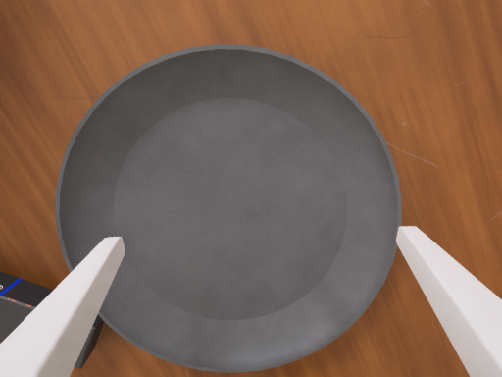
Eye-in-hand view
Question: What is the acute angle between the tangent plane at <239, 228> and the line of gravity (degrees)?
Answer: 90°

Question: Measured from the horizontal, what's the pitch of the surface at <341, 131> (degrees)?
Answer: 29°

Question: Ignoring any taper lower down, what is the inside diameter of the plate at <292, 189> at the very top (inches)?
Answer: 5.6 in

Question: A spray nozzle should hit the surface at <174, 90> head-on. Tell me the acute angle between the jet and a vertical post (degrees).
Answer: 28°

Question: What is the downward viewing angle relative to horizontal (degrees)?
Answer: 76°

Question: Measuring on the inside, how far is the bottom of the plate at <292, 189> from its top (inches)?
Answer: 0.5 in

